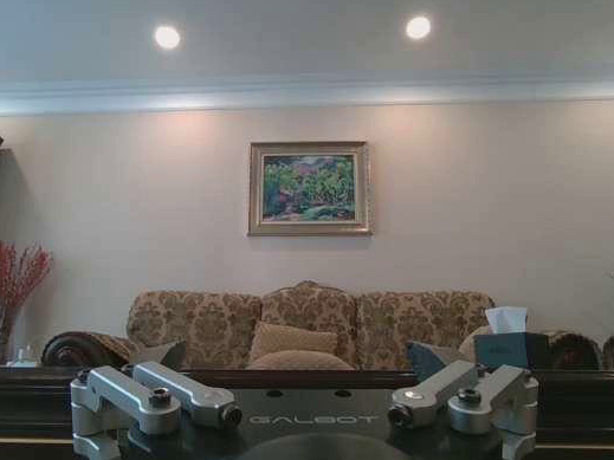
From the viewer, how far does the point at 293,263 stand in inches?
116.23

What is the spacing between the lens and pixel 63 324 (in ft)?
9.074

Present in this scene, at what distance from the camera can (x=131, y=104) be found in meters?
3.284

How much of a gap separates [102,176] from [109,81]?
726 mm

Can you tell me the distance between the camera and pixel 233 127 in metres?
3.245

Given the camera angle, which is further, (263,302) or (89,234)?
(89,234)

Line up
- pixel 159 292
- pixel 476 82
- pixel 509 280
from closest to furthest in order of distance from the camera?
1. pixel 159 292
2. pixel 509 280
3. pixel 476 82

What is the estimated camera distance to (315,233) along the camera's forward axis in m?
3.009

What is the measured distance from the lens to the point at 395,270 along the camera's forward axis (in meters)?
2.945

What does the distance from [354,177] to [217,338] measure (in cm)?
138.6

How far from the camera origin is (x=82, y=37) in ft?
9.341

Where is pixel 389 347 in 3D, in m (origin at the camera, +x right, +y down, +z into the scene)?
(0.431, 0.617, 2.450)

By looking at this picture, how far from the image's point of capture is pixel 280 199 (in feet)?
10.081

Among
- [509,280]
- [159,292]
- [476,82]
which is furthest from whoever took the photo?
[476,82]

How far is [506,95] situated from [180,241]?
8.064ft

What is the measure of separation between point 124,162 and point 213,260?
0.966 m

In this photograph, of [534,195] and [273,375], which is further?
[534,195]

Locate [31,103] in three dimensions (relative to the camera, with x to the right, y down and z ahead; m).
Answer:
(-2.030, -0.935, 3.282)

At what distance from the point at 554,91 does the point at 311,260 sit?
207.2 centimetres

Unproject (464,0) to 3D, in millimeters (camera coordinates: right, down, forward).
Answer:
(886, -1299, 2707)

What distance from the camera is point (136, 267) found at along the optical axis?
9.607ft

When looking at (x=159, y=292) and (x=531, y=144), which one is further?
(x=531, y=144)

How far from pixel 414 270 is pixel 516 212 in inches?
30.50
